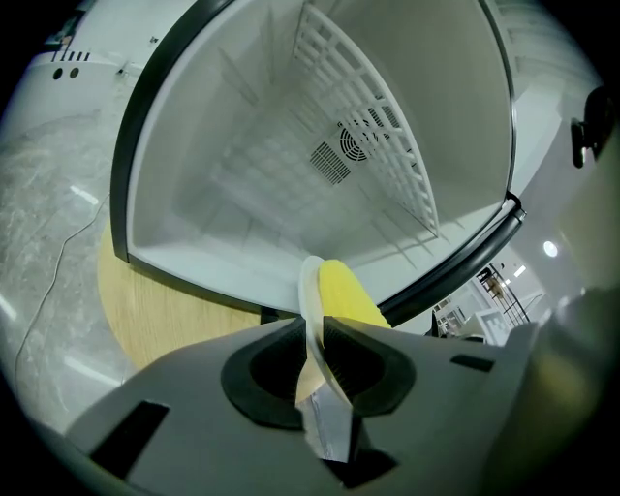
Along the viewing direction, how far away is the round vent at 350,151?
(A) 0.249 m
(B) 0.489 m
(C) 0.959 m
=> A
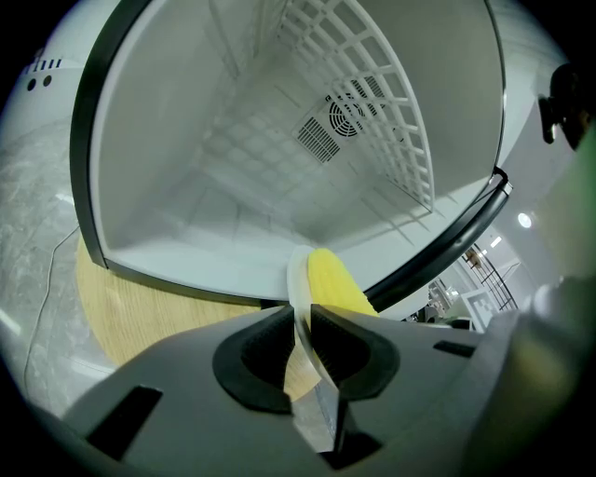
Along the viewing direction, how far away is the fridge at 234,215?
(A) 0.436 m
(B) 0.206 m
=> B
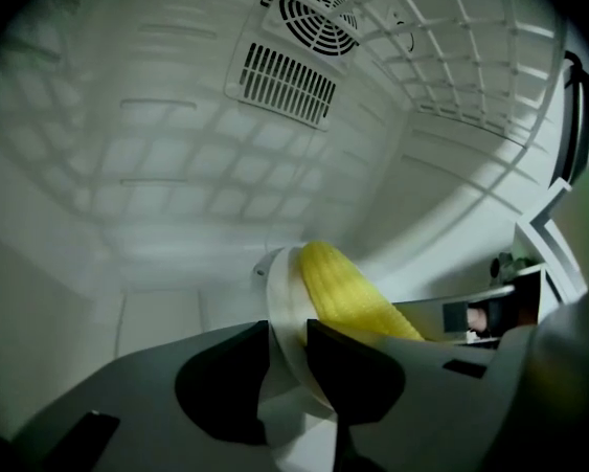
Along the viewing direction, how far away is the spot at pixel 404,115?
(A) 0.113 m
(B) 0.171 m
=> B
